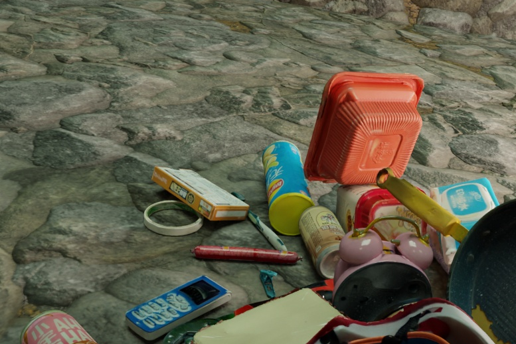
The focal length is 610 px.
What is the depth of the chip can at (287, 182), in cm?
98.8
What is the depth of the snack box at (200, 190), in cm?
94.8
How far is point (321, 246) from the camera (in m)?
0.83
